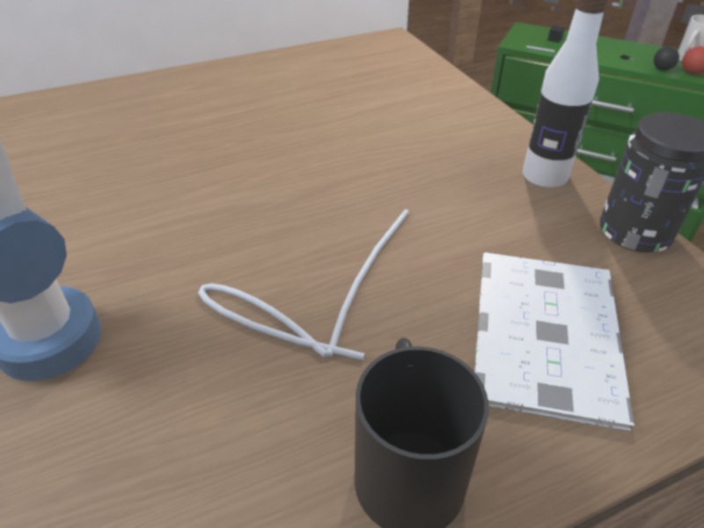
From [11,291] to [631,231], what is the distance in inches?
24.06

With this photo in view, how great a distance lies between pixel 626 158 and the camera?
24.82 inches

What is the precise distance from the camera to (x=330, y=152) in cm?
82.2

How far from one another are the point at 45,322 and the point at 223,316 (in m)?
0.159

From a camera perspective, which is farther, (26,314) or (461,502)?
(26,314)

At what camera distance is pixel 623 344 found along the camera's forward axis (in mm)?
571

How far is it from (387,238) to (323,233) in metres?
0.076

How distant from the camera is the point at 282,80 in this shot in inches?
38.81

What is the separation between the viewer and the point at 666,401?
52.3 cm

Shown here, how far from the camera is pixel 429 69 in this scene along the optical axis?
1018mm

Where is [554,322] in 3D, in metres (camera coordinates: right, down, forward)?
(0.200, 0.058, 0.580)

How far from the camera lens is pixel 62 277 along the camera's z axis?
0.636 meters

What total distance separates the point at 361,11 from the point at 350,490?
0.915 m

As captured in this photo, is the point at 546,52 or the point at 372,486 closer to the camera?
the point at 372,486

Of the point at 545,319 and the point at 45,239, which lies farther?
the point at 545,319

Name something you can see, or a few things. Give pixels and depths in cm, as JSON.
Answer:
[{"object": "bottle", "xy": [565, 100], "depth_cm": 68.4}]

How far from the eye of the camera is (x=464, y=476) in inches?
15.60

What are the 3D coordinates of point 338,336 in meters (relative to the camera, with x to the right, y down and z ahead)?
(-0.013, 0.070, 0.571)
